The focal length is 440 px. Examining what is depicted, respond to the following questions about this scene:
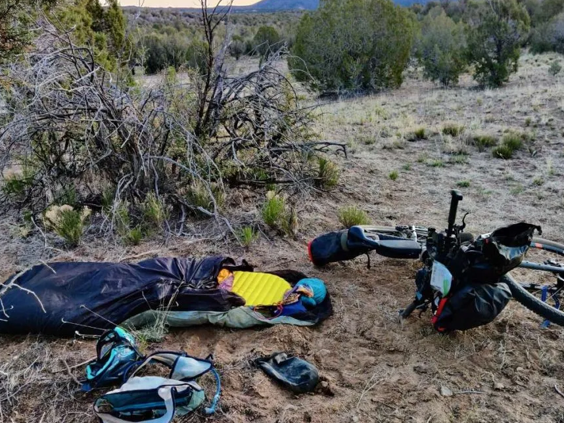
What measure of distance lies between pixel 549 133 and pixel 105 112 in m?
7.43

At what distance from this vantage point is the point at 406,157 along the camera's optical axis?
23.5 feet

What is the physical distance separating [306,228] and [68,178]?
2.74m

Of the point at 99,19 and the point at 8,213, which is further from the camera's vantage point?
the point at 99,19

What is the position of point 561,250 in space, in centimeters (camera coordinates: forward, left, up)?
(319, -209, -29)

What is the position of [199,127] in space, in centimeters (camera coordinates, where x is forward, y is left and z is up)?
(488, 92, 95)

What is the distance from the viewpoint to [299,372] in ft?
8.13

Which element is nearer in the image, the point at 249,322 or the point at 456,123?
the point at 249,322

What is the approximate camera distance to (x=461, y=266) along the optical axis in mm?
2517

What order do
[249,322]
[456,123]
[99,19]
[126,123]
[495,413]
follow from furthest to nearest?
[99,19] → [456,123] → [126,123] → [249,322] → [495,413]

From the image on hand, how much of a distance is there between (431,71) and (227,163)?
1306cm

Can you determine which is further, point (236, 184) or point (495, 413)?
point (236, 184)

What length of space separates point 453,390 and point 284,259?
1879 millimetres

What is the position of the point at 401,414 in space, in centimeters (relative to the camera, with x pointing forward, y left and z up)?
(221, -60, -102)

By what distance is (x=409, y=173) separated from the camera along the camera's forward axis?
638cm

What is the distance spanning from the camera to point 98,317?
2890 millimetres

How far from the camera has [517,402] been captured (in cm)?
222

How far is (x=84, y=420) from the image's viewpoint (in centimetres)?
217

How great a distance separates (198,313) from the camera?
297cm

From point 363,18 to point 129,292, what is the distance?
13279 millimetres

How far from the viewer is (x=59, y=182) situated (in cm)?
493

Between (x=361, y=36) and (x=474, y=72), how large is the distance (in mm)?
4286

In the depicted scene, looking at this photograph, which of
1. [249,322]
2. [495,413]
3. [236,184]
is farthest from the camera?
[236,184]
